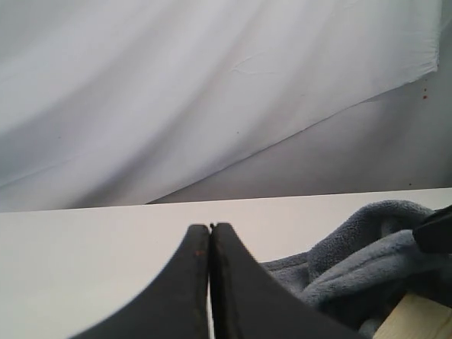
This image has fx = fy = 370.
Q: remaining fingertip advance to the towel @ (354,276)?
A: 9.7 cm
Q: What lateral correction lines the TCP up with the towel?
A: Right by 9.1 cm
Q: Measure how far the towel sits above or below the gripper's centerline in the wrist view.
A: Down by 7.6 cm
